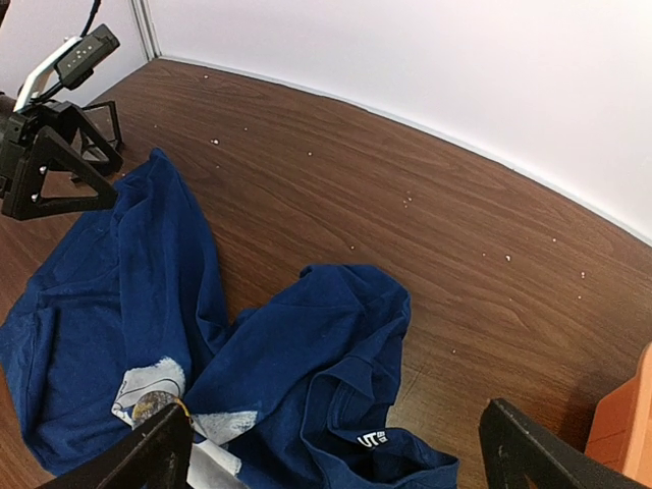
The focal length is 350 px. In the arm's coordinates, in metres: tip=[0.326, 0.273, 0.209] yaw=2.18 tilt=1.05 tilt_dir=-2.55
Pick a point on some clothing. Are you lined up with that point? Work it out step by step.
Clothing: at (288, 389)
Spot straight below the gripper: (330, 448)
Gap right in the picture ≈ -0.031 m
Gap up in the picture ≈ 0.043 m
Picture right, in the arm's axes = (cos(yaw), sin(yaw)) = (cos(2.18), sin(2.18)) = (-0.572, 0.820)
Picture up, in the arm's axes = (-sin(yaw), cos(yaw)) = (-0.820, -0.572)
Move = gap right × picture right + gap up × picture up = -0.031 × (-0.572, 0.820) + 0.043 × (-0.820, -0.572) = (-0.018, -0.050) m
New position = tip + move = (0.326, 0.273) + (-0.018, -0.050) = (0.308, 0.223) m
Distance to move = √((-0.018)² + (-0.050)²) = 0.053 m
Lined up (within 0.02 m)? 0.053 ≥ 0.02, so no
